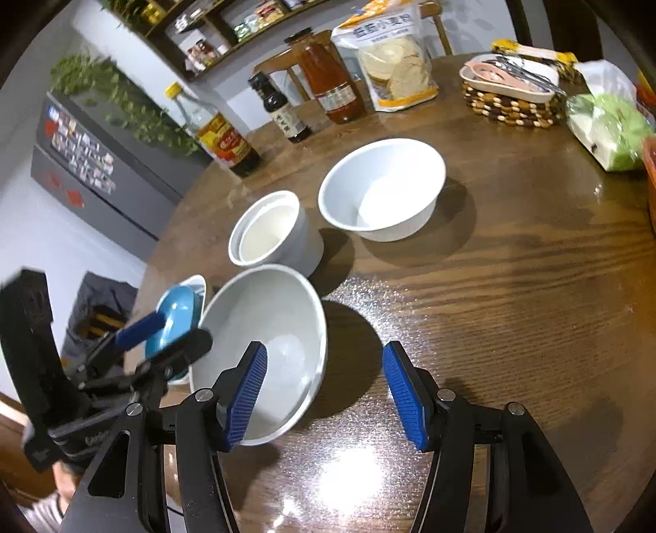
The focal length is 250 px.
I need to know if the spot at column 375, row 119 is closer than 0.8 metres to the camera.
(A) No (B) Yes
(B) Yes
I need to know if the spot at column 356, row 449 is closer than 0.11 metres to the camera.
(A) Yes (B) No
(B) No
I need to know if the spot at column 335, row 365 is closer than 0.5 metres to the camera.
(A) No (B) Yes
(B) Yes
I need to know if the spot at column 320, row 270 is closer than 0.11 metres to the camera.
(A) Yes (B) No
(B) No
I need to know if the spot at column 142, row 194 is closer than 0.7 metres to the camera.
(A) No (B) Yes
(A) No
I need to know if the spot at column 384, row 338 is closer than 0.1 metres to the camera.
(A) No (B) Yes
(A) No
How far away from the viewer does the spot at column 172, row 201 sit?
(A) 1.13 metres (B) 0.73 metres
(A) 1.13 metres
If you stretched a string from the spot at column 356, row 449 straight to the spot at column 320, row 270, how long would it be?
(A) 0.17 metres (B) 0.33 metres
(A) 0.17 metres
